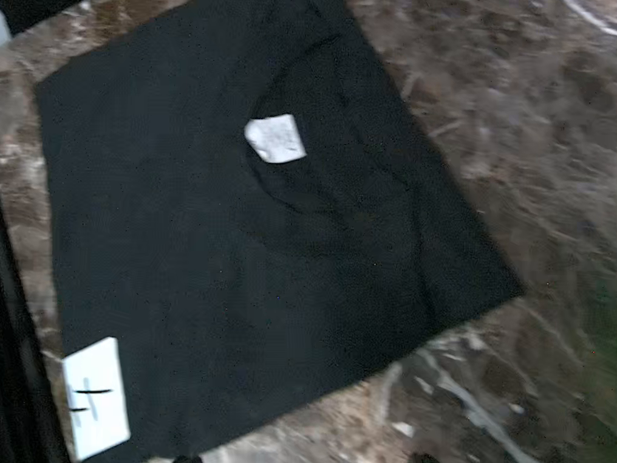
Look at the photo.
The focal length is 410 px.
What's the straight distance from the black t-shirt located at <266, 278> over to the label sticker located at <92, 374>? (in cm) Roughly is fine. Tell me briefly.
11 cm or so.
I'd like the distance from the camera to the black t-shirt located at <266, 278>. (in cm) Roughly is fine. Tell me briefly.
Depth: 22 cm.
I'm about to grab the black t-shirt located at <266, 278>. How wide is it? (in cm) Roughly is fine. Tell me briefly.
Looks like 24 cm.
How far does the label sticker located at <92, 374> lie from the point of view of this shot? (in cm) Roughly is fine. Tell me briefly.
23 cm or so.
